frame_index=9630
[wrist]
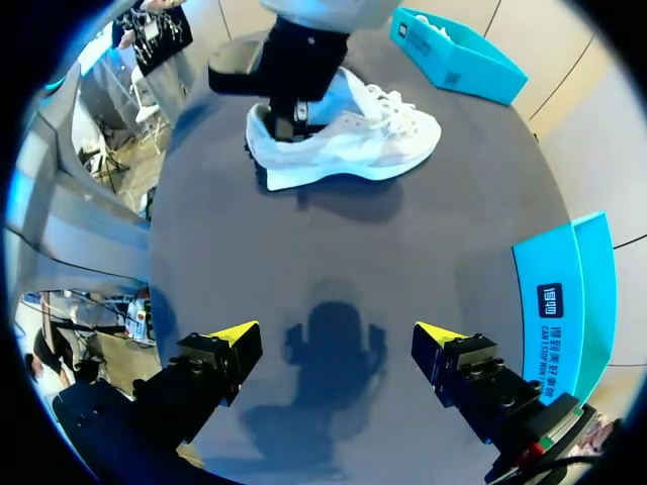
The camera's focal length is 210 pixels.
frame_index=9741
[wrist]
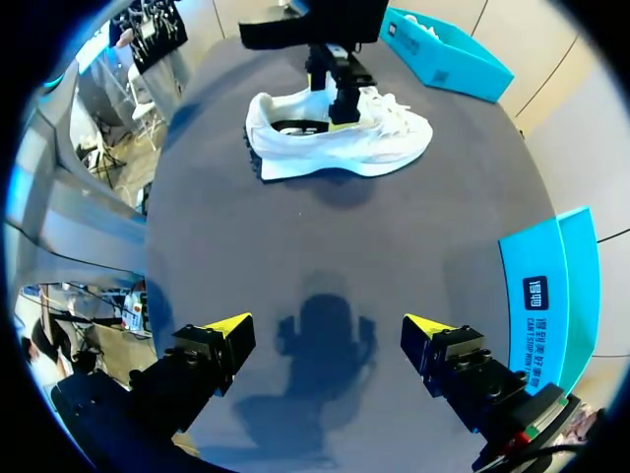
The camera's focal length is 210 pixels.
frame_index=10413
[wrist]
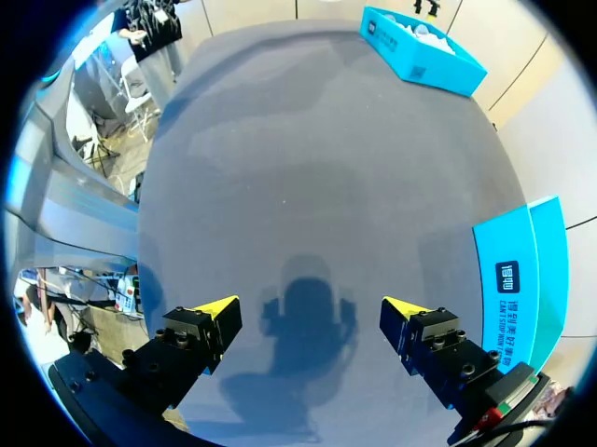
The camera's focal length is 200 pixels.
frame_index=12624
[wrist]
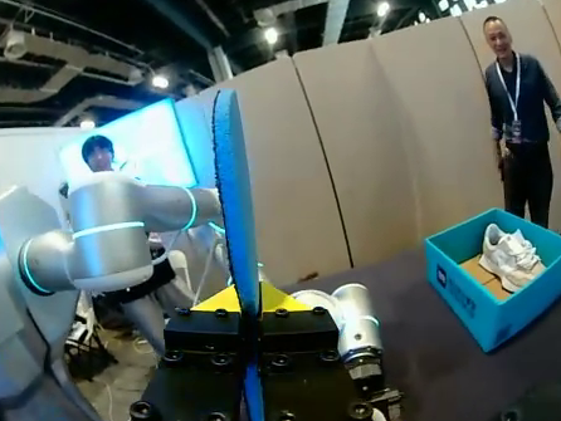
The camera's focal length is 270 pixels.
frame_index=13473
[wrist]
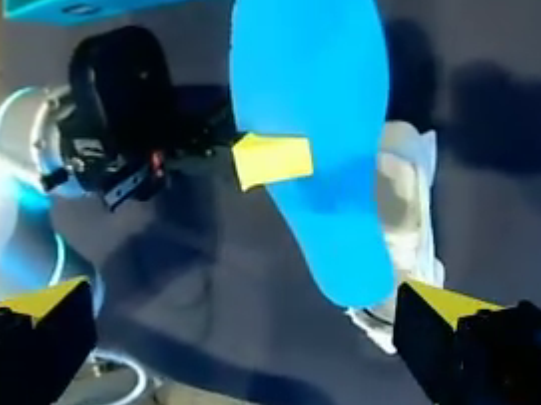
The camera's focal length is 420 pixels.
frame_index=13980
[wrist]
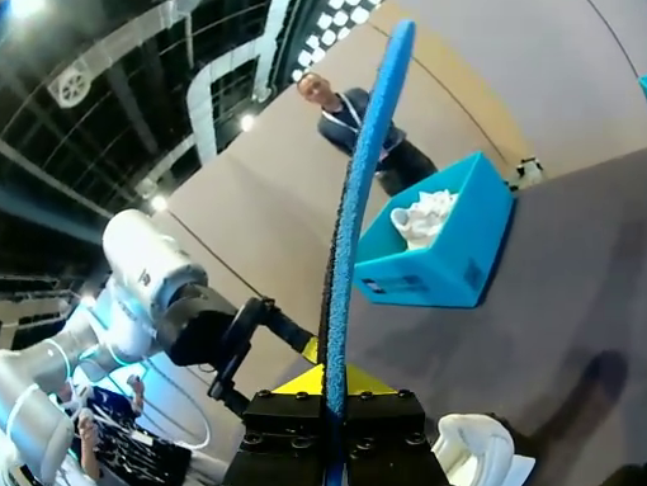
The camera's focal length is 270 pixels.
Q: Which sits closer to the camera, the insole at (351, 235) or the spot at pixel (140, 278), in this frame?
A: the insole at (351, 235)
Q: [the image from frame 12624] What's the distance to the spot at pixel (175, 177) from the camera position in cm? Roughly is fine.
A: about 170 cm
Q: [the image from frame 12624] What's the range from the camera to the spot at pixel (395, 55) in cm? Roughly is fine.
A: about 160 cm
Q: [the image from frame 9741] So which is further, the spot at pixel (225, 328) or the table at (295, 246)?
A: the table at (295, 246)
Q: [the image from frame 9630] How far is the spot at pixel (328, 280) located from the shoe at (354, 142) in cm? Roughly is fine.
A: about 18 cm
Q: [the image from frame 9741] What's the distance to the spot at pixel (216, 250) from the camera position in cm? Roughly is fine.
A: about 28 cm
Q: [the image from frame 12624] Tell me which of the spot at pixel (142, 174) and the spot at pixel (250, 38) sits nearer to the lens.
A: the spot at pixel (142, 174)
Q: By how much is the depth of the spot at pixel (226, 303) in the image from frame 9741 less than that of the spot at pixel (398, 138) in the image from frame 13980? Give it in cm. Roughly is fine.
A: 116 cm
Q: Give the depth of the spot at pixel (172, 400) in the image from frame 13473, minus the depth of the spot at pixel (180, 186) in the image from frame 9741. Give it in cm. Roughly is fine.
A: 154 cm
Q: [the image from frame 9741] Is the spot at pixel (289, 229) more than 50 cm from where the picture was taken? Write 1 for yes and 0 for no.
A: 0
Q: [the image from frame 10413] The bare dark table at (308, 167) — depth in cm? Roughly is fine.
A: about 30 cm
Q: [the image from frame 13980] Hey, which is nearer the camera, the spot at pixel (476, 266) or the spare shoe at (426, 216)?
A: the spot at pixel (476, 266)
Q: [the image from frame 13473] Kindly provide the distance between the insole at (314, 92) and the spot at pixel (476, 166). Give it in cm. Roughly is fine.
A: about 33 cm
